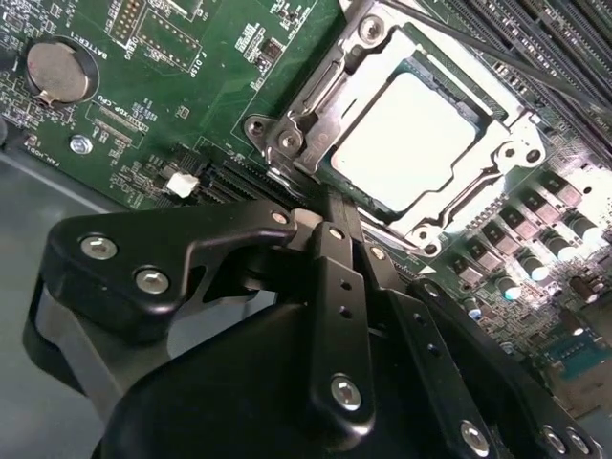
Can you tell how far point [61, 281] is from the camera?
A. 67 mm
B. 46 mm
A. 67 mm

Tell me the distance from the viewpoint to point [294, 64].
A. 83 mm
B. 134 mm
B. 134 mm

I'd like to know which is nearer the camera: point [287, 101] or point [512, 401].
A. point [287, 101]
B. point [512, 401]
B. point [512, 401]

How far does point [512, 401] sit from point [377, 21]?
A. 114 mm
B. 29 mm
C. 57 mm
A. 114 mm

What's the distance from my viewpoint to point [377, 21]?
A. 121 mm
B. 76 mm
A. 121 mm

depth from camera for point [479, 169]
A. 83 mm
B. 148 mm
B. 148 mm

What's the range from the camera to point [176, 168]?
A. 84 mm
B. 139 mm
C. 31 mm
D. 51 mm
B. 139 mm

